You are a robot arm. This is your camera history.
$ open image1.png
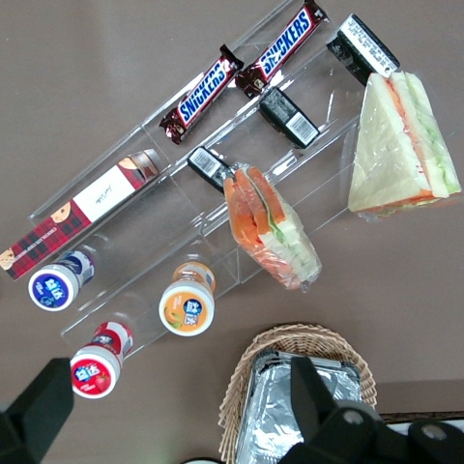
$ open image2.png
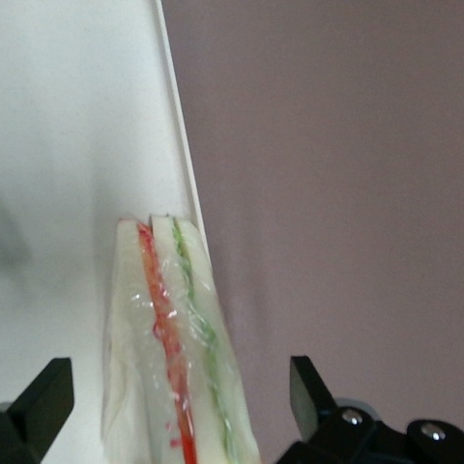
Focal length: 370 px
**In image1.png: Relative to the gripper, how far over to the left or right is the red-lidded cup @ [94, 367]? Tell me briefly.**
Estimate: 4.4 inches to the left.

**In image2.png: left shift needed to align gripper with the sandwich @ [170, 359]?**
yep

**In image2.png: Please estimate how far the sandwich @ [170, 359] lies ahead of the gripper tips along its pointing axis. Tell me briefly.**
1.5 inches along the approach axis.

